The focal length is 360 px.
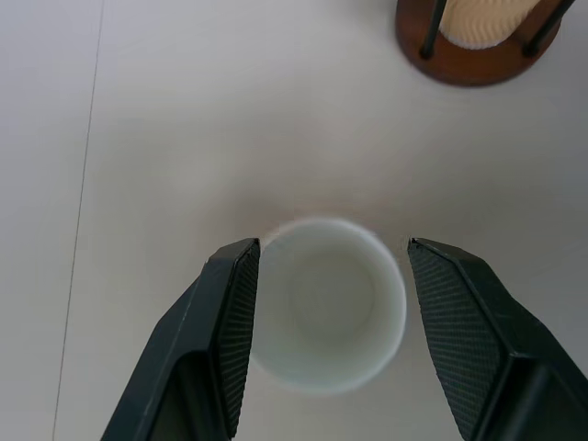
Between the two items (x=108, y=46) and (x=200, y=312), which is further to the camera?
(x=108, y=46)

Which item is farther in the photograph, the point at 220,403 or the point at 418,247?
the point at 418,247

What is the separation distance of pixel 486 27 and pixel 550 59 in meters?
0.056

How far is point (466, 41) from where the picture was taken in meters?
0.235

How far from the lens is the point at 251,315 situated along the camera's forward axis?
82mm

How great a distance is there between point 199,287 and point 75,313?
259 mm

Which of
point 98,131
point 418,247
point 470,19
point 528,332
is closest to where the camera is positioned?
point 528,332

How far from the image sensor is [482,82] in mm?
237

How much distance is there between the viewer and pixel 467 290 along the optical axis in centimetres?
7.0

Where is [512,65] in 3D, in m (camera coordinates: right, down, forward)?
(0.142, -0.103, 0.233)

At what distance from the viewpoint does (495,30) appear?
222 millimetres

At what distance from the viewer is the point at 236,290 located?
72 mm

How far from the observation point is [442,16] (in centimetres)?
22.6

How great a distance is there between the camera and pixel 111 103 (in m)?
0.288

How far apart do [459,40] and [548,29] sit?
0.161 ft

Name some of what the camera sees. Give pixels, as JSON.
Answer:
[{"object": "loose paper cup", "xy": [329, 302]}]

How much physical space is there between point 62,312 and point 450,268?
0.297 m

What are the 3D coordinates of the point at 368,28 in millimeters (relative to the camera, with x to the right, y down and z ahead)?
(54, -140, 258)
